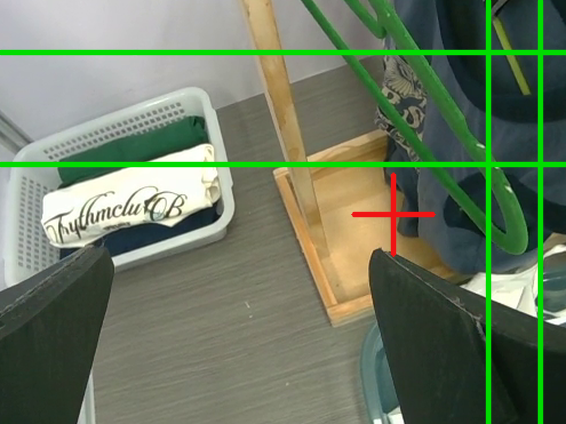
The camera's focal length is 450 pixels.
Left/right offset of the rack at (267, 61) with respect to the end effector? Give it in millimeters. 17 millimetres right
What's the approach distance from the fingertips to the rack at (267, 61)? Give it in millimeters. 190 millimetres
